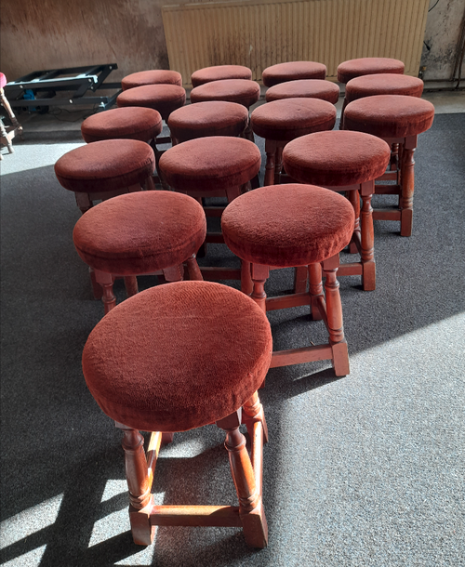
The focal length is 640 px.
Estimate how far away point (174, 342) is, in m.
1.170
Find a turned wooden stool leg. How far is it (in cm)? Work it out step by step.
Location: (245, 483)
Endpoints: (229, 415), (260, 547)
Span in the image = sqrt((260 - 229)^2 + (547 - 415)^2) = 136 px
Physical span: about 27.8 cm
Depth = focal length * physical span / span in the image = 640 * 27.8 / 136 = 130.8 cm
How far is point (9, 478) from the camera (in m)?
1.601
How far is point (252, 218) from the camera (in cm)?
151.2
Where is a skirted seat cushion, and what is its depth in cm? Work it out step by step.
Location: (178, 356)
Endpoints: (86, 382), (269, 330)
Span in the image = sqrt((269 - 86)^2 + (382 - 330)^2) = 190 px
Physical span: about 34.4 cm
Depth = focal length * physical span / span in the image = 640 * 34.4 / 190 = 115.9 cm
